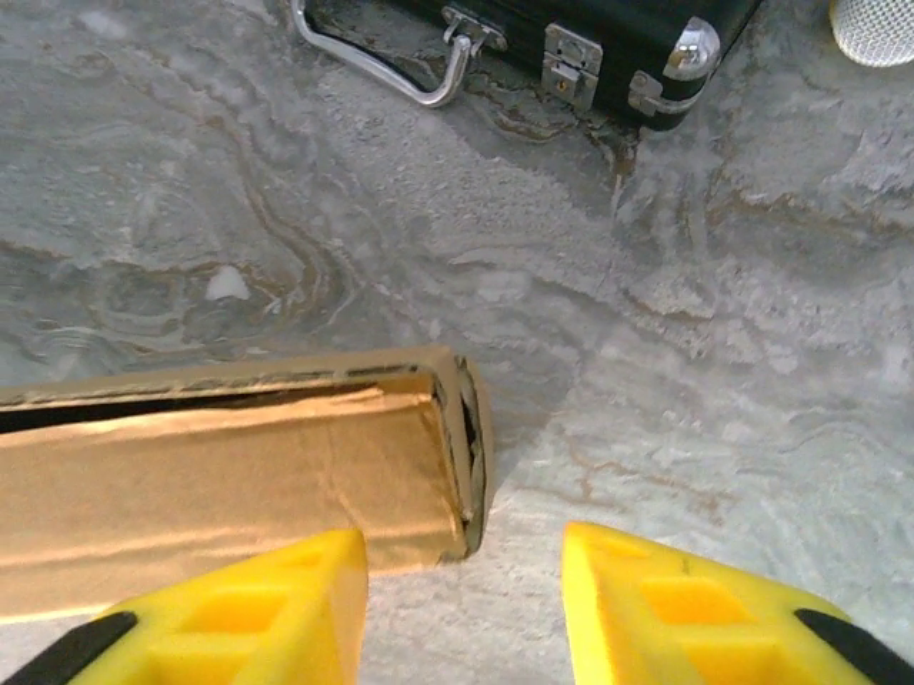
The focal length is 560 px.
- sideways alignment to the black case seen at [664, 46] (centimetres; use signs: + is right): +7.7
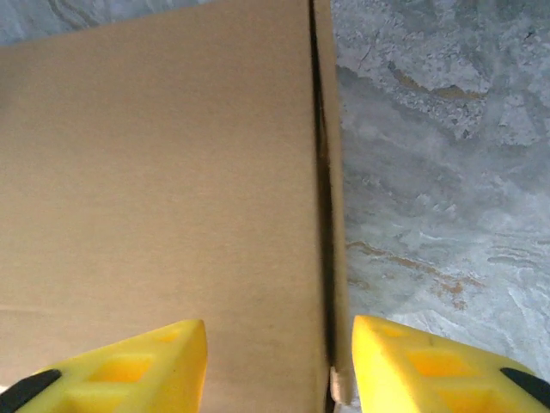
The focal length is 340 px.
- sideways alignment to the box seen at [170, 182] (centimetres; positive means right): -5.2
